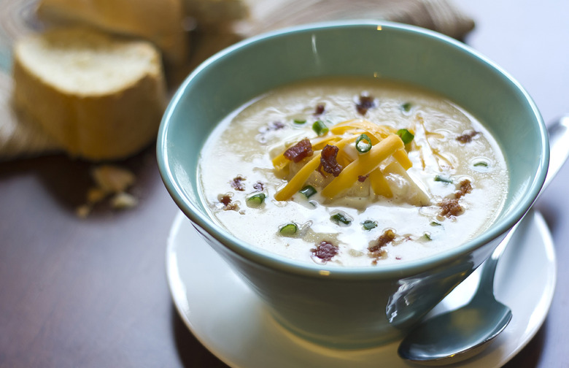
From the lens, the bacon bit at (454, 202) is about 33 centimetres away.
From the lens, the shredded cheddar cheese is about 33 centimetres away.
